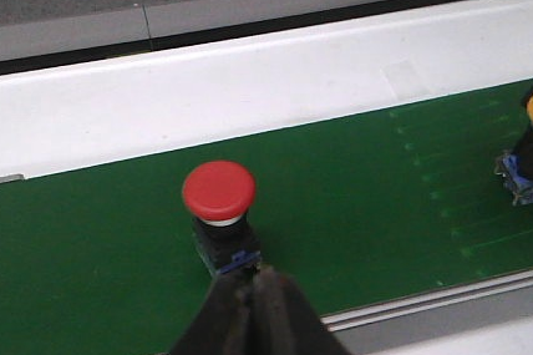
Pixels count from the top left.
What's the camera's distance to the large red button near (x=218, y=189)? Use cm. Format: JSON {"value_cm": 31.0}
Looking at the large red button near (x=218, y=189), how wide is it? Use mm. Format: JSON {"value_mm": 36}
